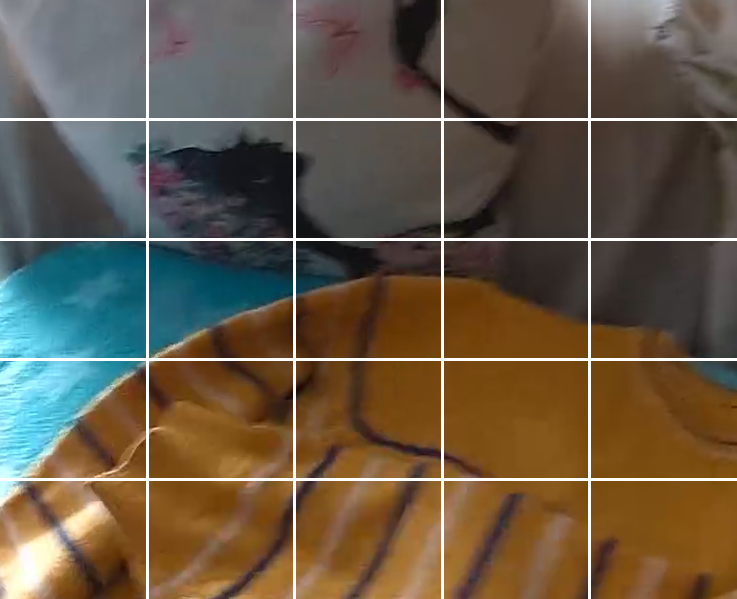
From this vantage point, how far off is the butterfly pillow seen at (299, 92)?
~300mm.
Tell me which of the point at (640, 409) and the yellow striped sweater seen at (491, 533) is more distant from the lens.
The point at (640, 409).
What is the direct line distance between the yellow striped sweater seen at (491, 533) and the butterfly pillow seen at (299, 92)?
~234mm.
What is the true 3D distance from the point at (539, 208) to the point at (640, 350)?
~123mm.
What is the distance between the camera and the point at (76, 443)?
~258mm.
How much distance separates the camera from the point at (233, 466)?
~245mm.
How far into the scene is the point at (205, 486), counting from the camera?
~236mm.
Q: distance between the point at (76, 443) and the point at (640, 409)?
~287mm.
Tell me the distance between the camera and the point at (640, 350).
~312mm.
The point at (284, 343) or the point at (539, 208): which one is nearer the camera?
The point at (284, 343).
